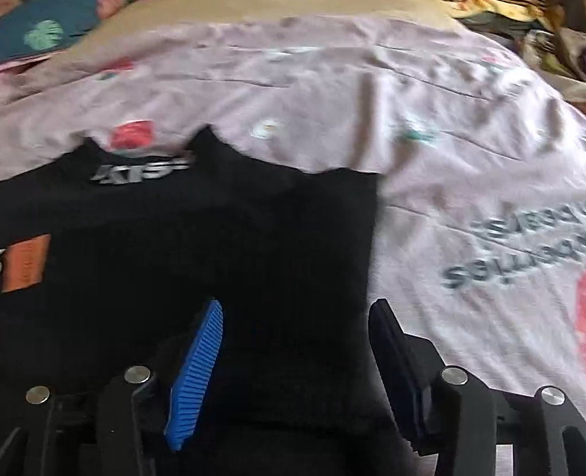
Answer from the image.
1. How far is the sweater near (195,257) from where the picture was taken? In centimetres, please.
about 20.9 centimetres
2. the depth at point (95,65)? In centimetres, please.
about 46.4 centimetres
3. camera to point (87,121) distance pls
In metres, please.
about 0.359 metres
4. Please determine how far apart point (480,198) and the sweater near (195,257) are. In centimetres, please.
about 20.4 centimetres
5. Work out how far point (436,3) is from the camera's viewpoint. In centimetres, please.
about 105.0 centimetres
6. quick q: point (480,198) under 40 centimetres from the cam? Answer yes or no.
yes
